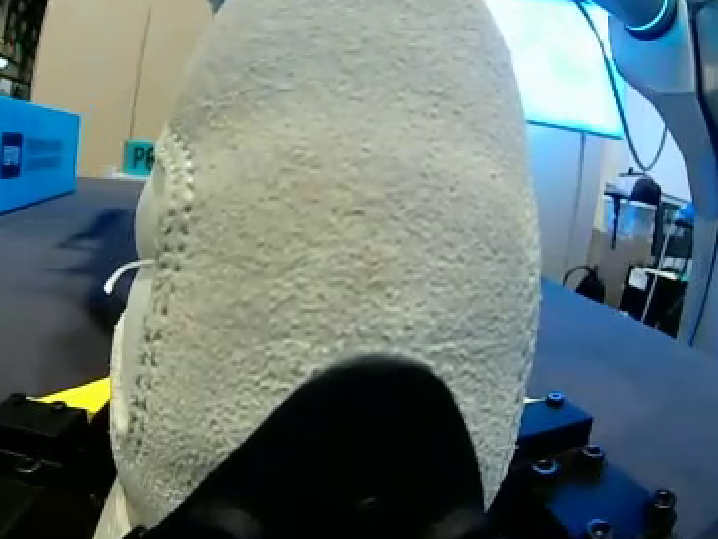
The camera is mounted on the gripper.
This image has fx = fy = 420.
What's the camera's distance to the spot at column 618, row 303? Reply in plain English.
About 238.8 cm from the camera.
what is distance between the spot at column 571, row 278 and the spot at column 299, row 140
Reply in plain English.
It comes to 290.1 cm.
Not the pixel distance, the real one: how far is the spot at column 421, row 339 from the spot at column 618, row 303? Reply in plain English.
They're about 291.1 cm apart.
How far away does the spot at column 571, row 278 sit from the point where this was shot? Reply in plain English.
Roughly 257.1 cm from the viewpoint.
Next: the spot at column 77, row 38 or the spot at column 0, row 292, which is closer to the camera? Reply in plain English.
Looks like the spot at column 0, row 292.
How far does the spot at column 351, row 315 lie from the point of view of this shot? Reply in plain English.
Depth: 6.5 cm.
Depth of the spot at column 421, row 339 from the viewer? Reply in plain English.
6.7 cm.
